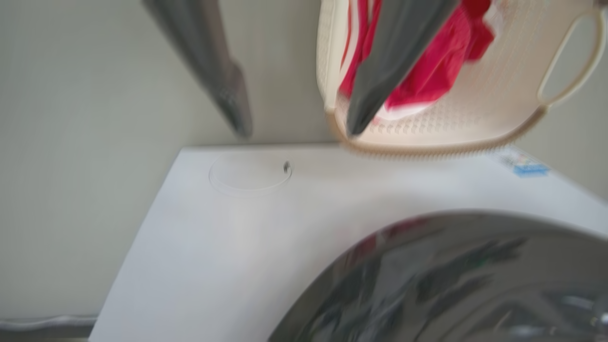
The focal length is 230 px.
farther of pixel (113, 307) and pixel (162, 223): Pixel (162, 223)
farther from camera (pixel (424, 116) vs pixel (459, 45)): Pixel (424, 116)
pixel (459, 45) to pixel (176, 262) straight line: 36cm
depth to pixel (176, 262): 19cm
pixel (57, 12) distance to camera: 26cm
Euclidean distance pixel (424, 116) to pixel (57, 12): 47cm
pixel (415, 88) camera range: 29cm
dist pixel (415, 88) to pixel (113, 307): 36cm
